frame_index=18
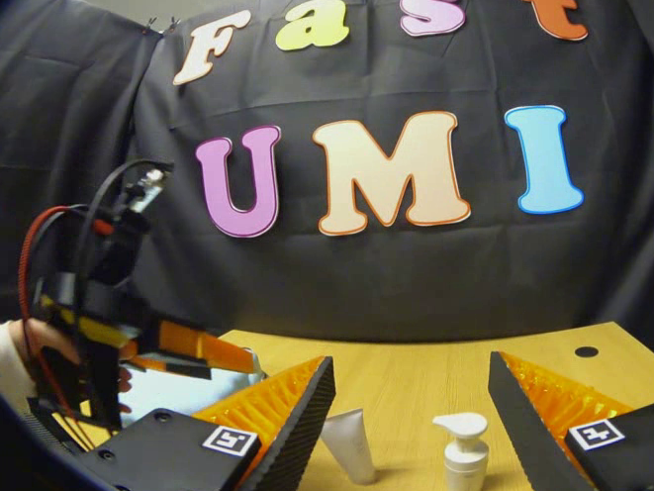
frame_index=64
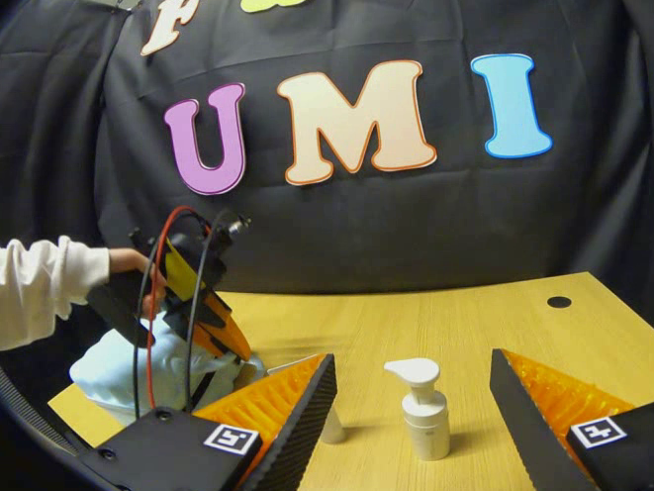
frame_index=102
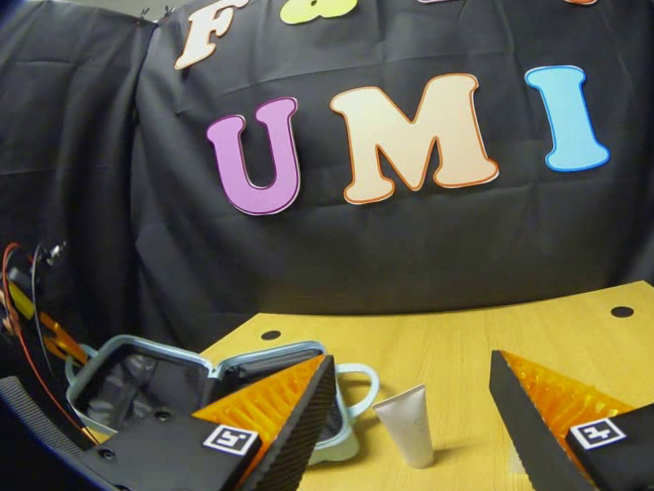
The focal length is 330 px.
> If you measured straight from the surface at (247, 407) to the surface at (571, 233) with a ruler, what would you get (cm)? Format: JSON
{"answer_cm": 78.2}
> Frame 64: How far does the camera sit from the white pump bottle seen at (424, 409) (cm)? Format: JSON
{"answer_cm": 25.8}
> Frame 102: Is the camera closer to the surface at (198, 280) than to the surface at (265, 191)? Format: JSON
{"answer": false}
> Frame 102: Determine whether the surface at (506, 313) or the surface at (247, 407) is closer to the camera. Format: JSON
{"answer": "surface at (247, 407)"}
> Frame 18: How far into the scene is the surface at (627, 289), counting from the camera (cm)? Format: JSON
{"answer_cm": 54.5}
